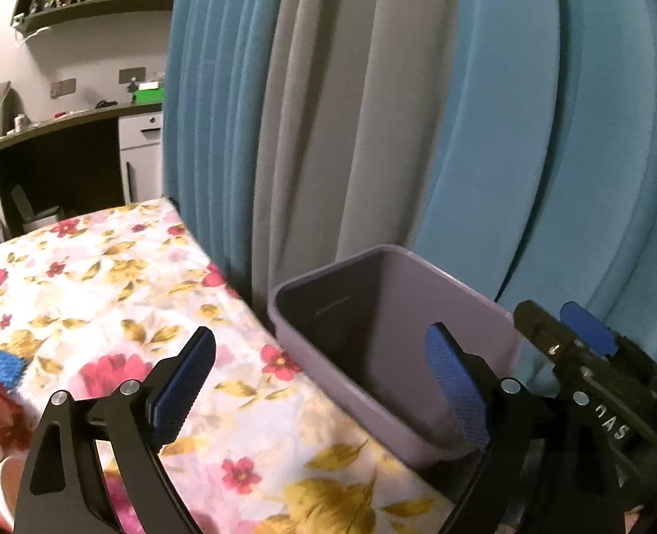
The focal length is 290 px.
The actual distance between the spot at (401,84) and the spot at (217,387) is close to 39 cm.
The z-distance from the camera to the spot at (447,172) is 32 cm.
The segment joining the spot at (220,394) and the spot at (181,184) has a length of 92 cm.
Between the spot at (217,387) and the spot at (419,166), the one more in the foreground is the spot at (217,387).
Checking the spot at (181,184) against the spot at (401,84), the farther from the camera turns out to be the spot at (181,184).
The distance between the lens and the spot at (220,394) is 22 cm.
